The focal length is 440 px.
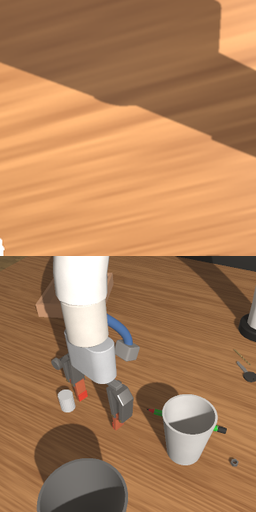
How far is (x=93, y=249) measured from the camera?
0.121 m

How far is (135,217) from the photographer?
0.375 feet

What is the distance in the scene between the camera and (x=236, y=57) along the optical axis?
9.0 cm

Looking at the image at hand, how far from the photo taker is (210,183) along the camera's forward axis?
108 mm
